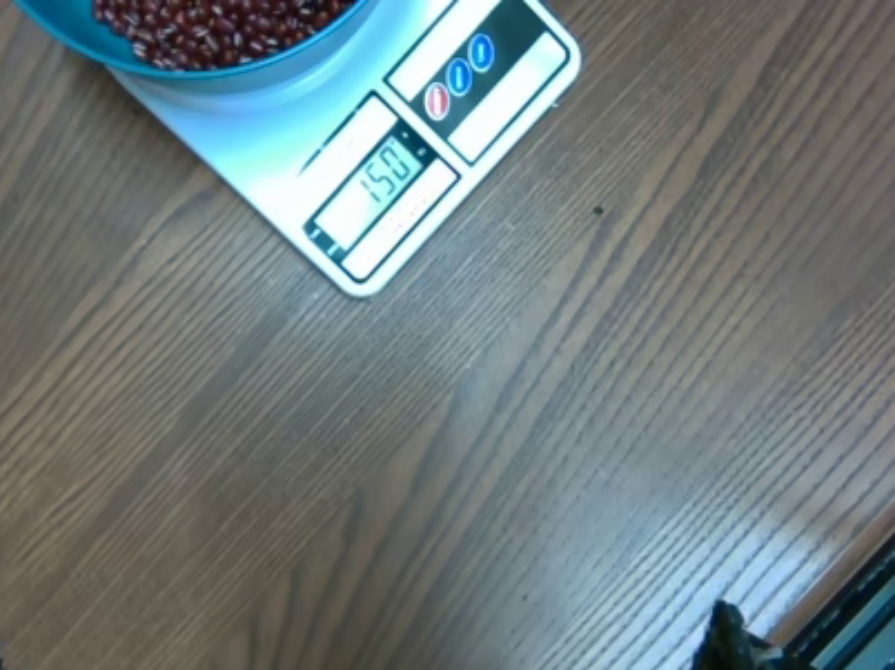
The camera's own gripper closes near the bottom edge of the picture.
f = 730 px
Getting the TCP in line with the scale at (361, 145) takes 0.2 cm right and 3.3 cm up.
The remaining forward travel before the fingers are even with the scale at (361, 145) is 27.4 cm.
